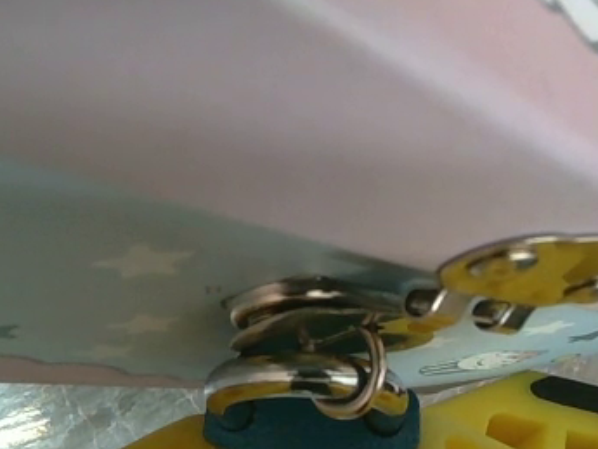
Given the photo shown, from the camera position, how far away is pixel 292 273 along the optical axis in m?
0.062

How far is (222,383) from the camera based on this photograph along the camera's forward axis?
0.071 meters

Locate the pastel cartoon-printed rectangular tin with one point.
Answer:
[281,44]

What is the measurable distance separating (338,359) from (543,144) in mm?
32

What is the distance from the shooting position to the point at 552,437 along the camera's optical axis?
0.121 meters

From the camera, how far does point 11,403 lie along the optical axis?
0.497 feet

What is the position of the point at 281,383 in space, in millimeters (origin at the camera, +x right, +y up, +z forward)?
(-2, -16, 69)

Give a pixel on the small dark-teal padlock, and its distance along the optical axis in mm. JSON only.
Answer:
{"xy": [314, 429], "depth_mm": 77}

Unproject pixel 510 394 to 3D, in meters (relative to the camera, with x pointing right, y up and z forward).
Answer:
(0.039, -0.032, 0.128)

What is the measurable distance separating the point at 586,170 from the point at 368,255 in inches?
0.75

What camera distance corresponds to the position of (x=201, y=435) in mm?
85

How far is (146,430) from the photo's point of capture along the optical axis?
0.579ft

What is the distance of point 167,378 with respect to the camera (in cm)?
9.9

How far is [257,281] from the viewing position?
0.064 m
